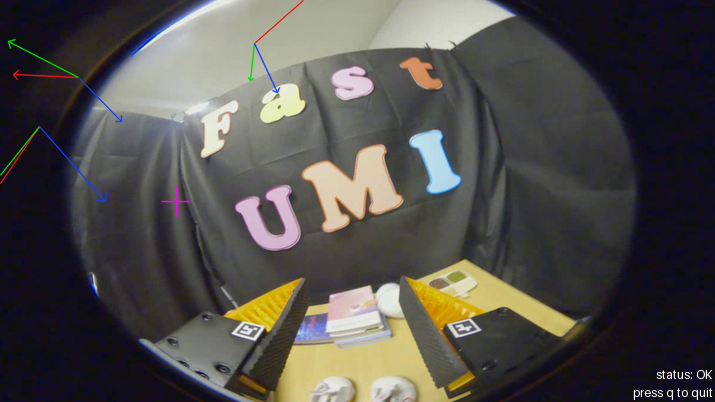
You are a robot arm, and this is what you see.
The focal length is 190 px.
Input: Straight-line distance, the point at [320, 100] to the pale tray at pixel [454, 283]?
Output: about 106.9 cm
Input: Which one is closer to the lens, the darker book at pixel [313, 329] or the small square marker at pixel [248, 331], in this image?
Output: the small square marker
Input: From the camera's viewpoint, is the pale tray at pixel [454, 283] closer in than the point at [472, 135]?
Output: yes
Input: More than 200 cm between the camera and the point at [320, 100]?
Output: no
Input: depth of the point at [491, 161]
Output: about 75.6 cm
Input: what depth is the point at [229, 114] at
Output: about 80.9 cm
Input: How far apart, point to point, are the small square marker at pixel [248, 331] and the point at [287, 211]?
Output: about 82.2 cm
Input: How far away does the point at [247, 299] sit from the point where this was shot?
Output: about 81.7 cm
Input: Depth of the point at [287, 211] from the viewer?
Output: about 83.5 cm
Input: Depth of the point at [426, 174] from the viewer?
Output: about 81.6 cm
